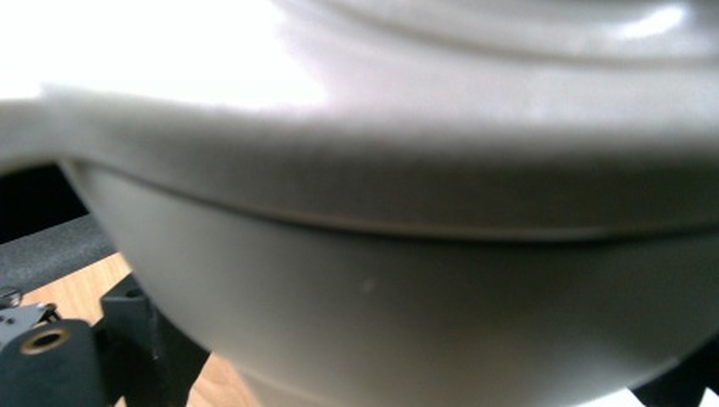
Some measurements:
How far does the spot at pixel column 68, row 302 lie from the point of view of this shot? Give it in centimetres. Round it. 45 centimetres
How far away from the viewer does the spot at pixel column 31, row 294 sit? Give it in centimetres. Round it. 46 centimetres
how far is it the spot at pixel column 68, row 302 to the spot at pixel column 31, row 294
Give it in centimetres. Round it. 6 centimetres
